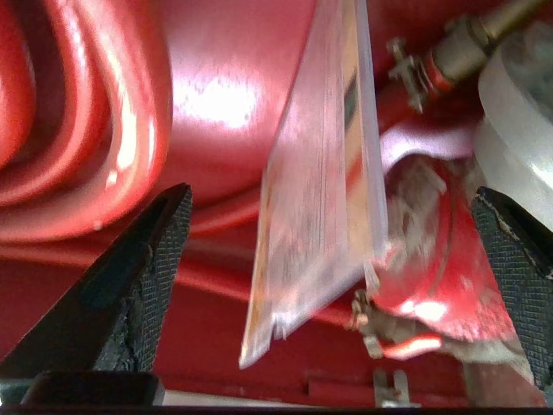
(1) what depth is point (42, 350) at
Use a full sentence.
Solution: The distance from the camera to point (42, 350) is 6.9 centimeters.
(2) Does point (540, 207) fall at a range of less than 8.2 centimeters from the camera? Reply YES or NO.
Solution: NO
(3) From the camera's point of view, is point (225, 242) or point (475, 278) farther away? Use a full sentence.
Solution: Of point (475, 278) and point (225, 242), the more distant from the viewpoint is point (225, 242).
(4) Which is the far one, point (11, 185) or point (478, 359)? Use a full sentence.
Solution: Measured from the camera, the farther of point (11, 185) and point (478, 359) is point (478, 359).
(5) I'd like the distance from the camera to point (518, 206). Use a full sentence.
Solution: From the viewpoint of this photo, point (518, 206) is 10.1 centimeters away.
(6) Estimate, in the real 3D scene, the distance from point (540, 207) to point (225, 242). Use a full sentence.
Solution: A string stretched from point (540, 207) to point (225, 242) would measure 24.6 centimeters.
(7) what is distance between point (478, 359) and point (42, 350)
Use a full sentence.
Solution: From point (478, 359) to point (42, 350) it is 38.2 centimeters.
